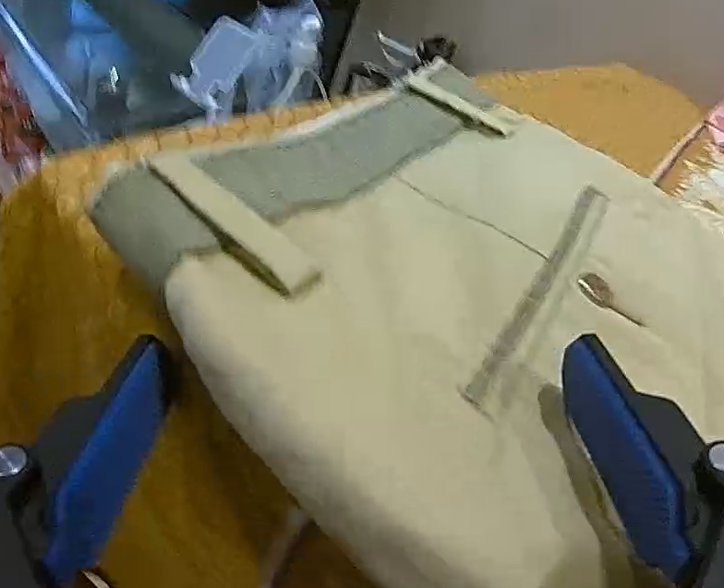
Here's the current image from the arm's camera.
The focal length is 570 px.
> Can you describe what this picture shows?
A robot gripper with two blue-padded fingers is over a pair of folded pale khaki pants with belt loops, a buttoned back pocket and a grey-green band at the waist.
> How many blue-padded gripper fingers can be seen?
There are two blue-padded gripper fingers.
> What distance is the surface at (295, 467) from the camera at, in cm? Roughly is fine.
9 centimetres
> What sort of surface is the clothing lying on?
A mustard-yellow, fabric-like surface
